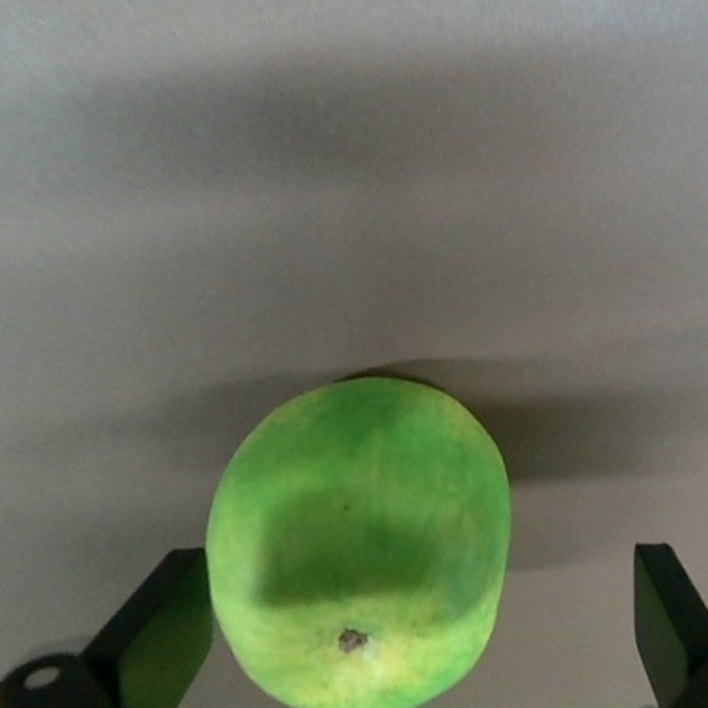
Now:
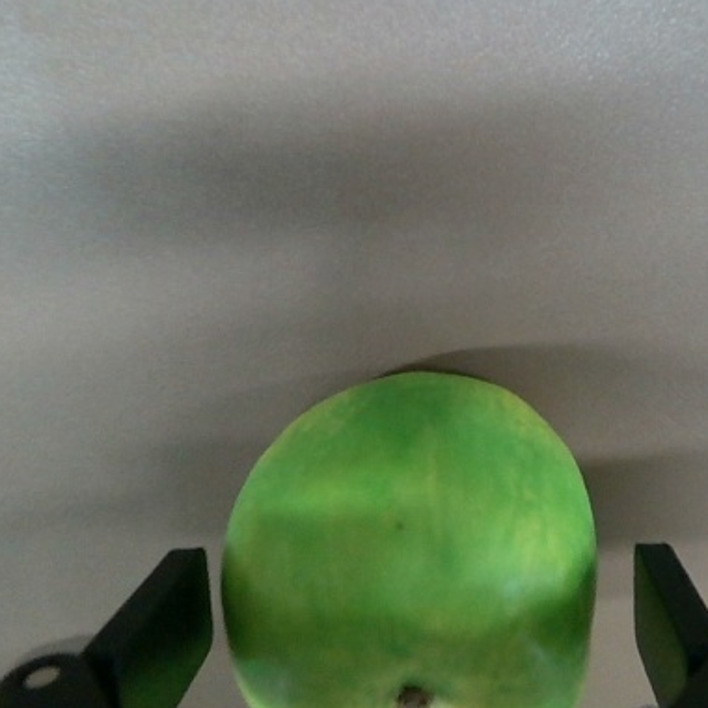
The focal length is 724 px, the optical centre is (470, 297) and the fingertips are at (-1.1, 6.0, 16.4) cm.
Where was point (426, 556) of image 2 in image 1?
[365, 531]
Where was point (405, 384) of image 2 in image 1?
[363, 389]
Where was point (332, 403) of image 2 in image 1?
[303, 400]
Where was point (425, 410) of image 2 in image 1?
[376, 415]
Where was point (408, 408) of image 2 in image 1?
[363, 412]
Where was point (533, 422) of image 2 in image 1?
[467, 424]
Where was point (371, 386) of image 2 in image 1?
[336, 389]
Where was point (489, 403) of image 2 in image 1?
[430, 409]
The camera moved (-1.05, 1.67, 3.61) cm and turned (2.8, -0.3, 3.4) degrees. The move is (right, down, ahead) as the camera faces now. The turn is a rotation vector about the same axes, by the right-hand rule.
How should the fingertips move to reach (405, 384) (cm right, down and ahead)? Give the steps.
Match in image 1: (363, 389)
Lens distortion: small
Without the rotation = (363, 389) rotated by (-2.8, 0.3, -3.4) degrees = (373, 431)
Shift in y = 431 - 384 = 47 px
Pixels from centre = 431 - 297 = 134 px
Depth = (focal length * move down - pixels from centre * move ahead) / shift = (724 * 1.67 - 134 * 3.61) / 47 = (1209.08 - 483.74) / 47 = 725.34 / 47 = 15.4 cm
Right of the camera = (x - centre x) * depth / focal length = (405 - 470) * 15.4 / 724 = -1.4 cm
Down from the camera = (y - centre y) * depth / focal length = (384 - 297) * 15.4 / 724 = 1.9 cm
Offset = (right, down, depth) - fingertips = (-1.4, 1.9, 15.4) - (-1.1, 6.0, 16.4) = (-0.3, -4.1, -1.0) cm
Between the fingers? no
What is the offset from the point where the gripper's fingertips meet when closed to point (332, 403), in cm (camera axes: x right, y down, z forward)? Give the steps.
Match in image 1: (303, 400)
Lens distortion: small
Without the rotation = (303, 400) rotated by (-2.8, 0.3, -3.4) degrees = (313, 446)
Shift in y = 446 - 403 = 43 px
Pixels from centre = 446 - 297 = 149 px
Depth = (focal length * move down - pixels from centre * move ahead) / shift = (724 * 1.67 - 149 * 3.61) / 43 = (1209.08 - 537.89) / 43 = 671.19 / 43 = 15.6 cm
Right of the camera = (x - centre x) * depth / focal length = (332 - 470) * 15.6 / 724 = -3.0 cm
Down from the camera = (y - centre y) * depth / focal length = (403 - 297) * 15.6 / 724 = 2.3 cm
Offset = (right, down, depth) - fingertips = (-3.0, 2.3, 15.6) - (-1.1, 6.0, 16.4) = (-1.9, -3.7, -0.8) cm
Between the fingers? no
